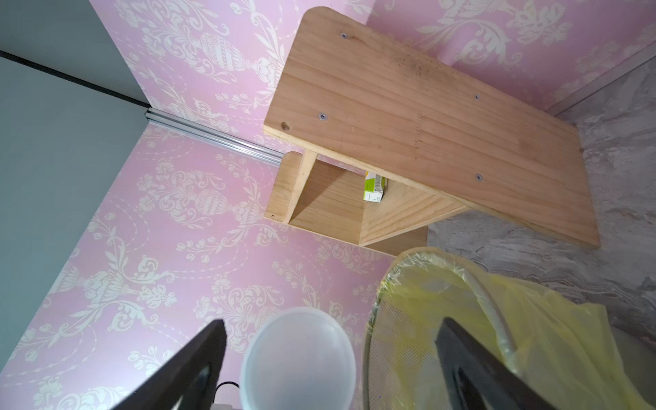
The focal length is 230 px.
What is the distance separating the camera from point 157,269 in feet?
2.126

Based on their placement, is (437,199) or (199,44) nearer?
(437,199)

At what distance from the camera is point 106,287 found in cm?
60.4

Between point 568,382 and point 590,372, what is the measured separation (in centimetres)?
2.4

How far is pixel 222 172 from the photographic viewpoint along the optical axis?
782 mm

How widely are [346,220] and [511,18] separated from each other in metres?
0.492

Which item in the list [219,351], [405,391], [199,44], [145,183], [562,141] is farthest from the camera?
[145,183]

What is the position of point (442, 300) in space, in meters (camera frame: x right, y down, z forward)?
(0.158, 0.128, 0.317)

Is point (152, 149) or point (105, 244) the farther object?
point (152, 149)

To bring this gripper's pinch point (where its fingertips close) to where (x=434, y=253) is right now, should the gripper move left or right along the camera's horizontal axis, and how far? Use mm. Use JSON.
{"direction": "right", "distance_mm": 114}

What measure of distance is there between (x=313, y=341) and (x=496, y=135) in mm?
366

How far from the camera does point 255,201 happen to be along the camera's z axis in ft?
2.571

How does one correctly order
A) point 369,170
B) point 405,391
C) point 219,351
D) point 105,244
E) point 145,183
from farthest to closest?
1. point 145,183
2. point 105,244
3. point 405,391
4. point 369,170
5. point 219,351

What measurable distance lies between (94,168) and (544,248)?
3.717 feet

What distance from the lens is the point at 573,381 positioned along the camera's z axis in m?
0.143

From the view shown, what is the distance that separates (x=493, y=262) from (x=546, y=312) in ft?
1.108

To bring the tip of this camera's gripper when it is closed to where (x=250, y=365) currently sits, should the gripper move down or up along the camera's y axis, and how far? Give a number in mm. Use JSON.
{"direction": "down", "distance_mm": 20}

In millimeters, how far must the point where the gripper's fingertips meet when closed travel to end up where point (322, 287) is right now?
697

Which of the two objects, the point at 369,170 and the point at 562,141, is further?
the point at 562,141

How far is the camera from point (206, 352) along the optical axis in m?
0.081

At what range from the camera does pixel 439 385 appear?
326mm

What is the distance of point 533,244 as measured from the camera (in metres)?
0.412

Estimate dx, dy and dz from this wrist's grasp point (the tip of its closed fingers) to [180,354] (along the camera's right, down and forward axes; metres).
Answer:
(-0.048, -0.005, -0.022)

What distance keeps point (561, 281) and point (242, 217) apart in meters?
0.762

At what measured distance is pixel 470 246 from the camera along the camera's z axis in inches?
21.26

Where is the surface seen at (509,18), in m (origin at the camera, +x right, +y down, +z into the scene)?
(0.279, -0.262, 0.353)

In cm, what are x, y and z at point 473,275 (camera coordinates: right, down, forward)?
(12.6, 6.0, 20.0)
